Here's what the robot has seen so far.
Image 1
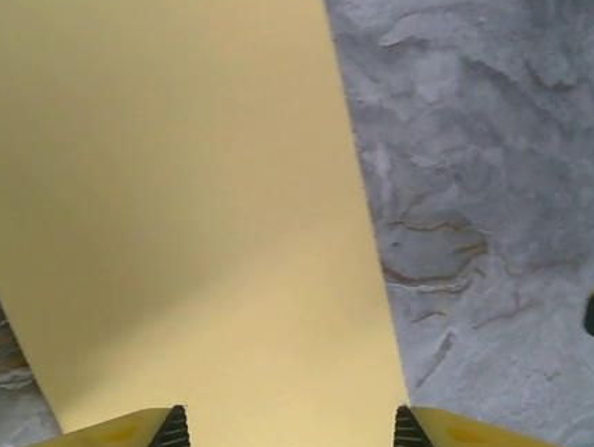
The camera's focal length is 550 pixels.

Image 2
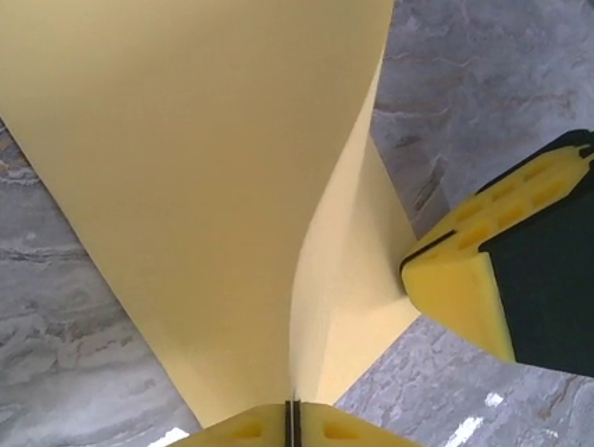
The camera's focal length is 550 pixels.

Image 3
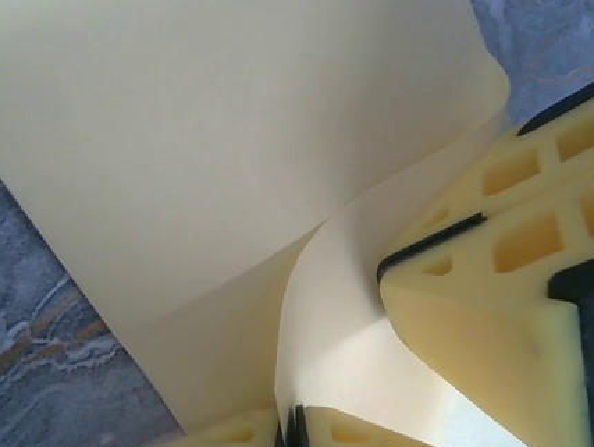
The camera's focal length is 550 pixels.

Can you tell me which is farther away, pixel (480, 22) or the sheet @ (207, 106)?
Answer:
Pixel (480, 22).
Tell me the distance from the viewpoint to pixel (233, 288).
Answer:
About 8.8 cm.
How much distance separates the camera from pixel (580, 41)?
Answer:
About 13.9 cm.
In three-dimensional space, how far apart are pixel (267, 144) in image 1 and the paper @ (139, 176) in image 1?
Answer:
About 3.4 cm.
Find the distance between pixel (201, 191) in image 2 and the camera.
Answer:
About 14.2 cm.
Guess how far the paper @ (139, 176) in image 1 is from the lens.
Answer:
About 11.1 cm.
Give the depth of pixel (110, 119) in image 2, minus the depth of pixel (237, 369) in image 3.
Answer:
4.0 cm.
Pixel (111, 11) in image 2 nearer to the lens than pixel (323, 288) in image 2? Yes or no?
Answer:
Yes.
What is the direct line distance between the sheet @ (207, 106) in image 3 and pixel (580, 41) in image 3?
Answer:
About 10.6 cm.
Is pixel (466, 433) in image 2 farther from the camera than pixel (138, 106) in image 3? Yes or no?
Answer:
Yes.
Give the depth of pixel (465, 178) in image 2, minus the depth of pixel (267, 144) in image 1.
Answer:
7.4 cm.
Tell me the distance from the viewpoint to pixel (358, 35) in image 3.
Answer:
About 9.9 cm.
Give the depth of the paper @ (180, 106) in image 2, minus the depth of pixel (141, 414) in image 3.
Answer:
5.8 cm.
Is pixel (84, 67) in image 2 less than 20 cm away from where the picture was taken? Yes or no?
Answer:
Yes.
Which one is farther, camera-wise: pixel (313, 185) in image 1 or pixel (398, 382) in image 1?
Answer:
Pixel (398, 382) in image 1.
